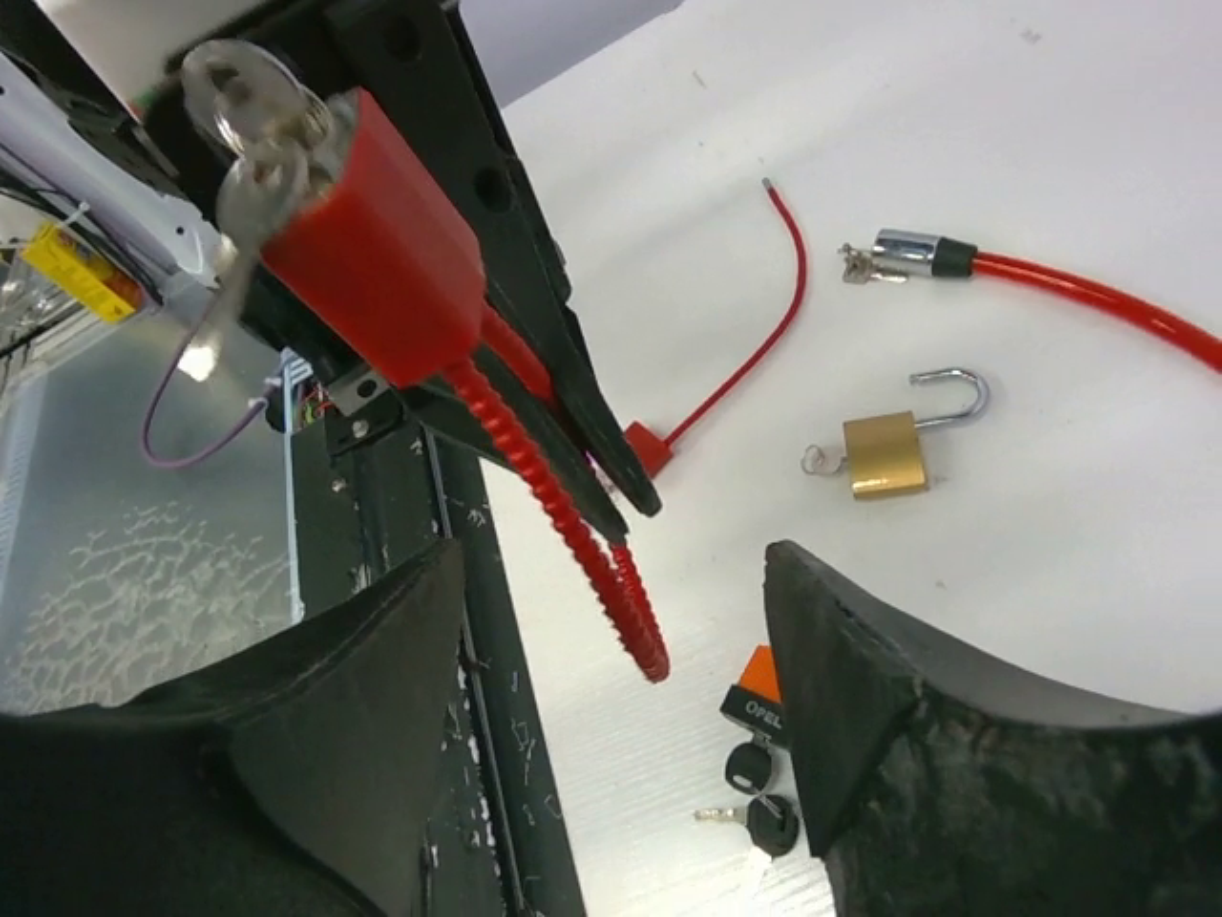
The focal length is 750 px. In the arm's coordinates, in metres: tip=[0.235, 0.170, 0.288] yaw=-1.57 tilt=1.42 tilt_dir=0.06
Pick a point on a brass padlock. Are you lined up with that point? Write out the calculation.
Brass padlock: at (884, 457)
Where the gripper would land if it went straight down: (614, 560)
Gap right in the image ≈ 0.059 m
Gap up in the image ≈ 0.158 m
Image right, in the arm's axes = (cos(yaw), sin(yaw)) = (cos(-1.57), sin(-1.57)) = (0.001, -1.000)
Image up, in the arm's axes = (-sin(yaw), cos(yaw)) = (1.000, 0.001)
Move = gap right × image right + gap up × image up = 0.059 × (0.001, -1.000) + 0.158 × (1.000, 0.001) = (0.158, -0.059) m
Goal = tip + move = (0.235, 0.170) + (0.158, -0.059) = (0.393, 0.111) m
Distance to move = √(0.158² + (-0.059)²) = 0.169 m
Lined up (within 0.02 m)? 0.169 ≥ 0.02, so no
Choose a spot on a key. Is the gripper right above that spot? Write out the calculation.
Key: at (770, 820)
Where the gripper would land if it went straight down: (614, 560)
Gap right in the image ≈ -0.025 m, ignoring height (the point only appears right of the landing spot because of the viewpoint)
Gap up in the image ≈ -0.024 m
Image right, in the arm's axes = (cos(yaw), sin(yaw)) = (cos(-1.57), sin(-1.57)) = (0.001, -1.000)
Image up, in the arm's axes = (-sin(yaw), cos(yaw)) = (1.000, 0.001)
Move = gap right × image right + gap up × image up = -0.025 × (0.001, -1.000) + (-0.024) × (1.000, 0.001) = (-0.024, 0.025) m
Goal = tip + move = (0.235, 0.170) + (-0.024, 0.025) = (0.211, 0.195) m
Distance to move = √((-0.024)² + 0.025²) = 0.035 m
Lined up (within 0.02 m)? 0.035 ≥ 0.02, so no
